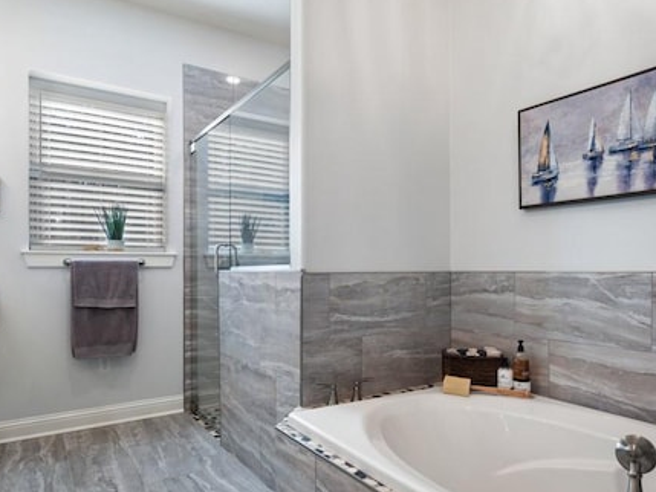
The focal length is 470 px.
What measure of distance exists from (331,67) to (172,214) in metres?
1.92

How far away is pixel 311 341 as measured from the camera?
1.93m

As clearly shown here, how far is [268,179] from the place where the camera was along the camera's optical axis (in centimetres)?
250

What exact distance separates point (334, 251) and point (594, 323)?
3.43ft

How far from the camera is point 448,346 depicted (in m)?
2.29

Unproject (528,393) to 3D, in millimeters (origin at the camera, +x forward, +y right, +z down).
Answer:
(1838, 809, 596)

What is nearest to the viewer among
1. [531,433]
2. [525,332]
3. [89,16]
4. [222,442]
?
[531,433]

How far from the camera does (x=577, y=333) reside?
1748 millimetres

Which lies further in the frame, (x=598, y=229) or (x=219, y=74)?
(x=219, y=74)

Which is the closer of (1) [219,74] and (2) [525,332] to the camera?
(2) [525,332]

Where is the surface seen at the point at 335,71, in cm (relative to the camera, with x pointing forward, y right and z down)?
(206, 4, -75)

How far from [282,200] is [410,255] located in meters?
0.67

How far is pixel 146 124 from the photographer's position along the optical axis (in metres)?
3.53

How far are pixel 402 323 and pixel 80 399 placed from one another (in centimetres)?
233

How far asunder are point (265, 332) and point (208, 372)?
120 centimetres

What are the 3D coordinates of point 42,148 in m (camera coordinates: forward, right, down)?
(3.20, -1.85, -0.63)

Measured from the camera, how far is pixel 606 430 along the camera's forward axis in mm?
1469

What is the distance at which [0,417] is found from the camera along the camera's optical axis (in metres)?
2.96

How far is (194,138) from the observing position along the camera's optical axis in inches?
141

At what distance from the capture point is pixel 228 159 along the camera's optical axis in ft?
9.90

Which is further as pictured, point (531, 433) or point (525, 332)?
point (525, 332)

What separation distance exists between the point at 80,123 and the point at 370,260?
2411 mm

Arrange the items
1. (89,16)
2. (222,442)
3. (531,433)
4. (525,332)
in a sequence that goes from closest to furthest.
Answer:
(531,433) → (525,332) → (222,442) → (89,16)
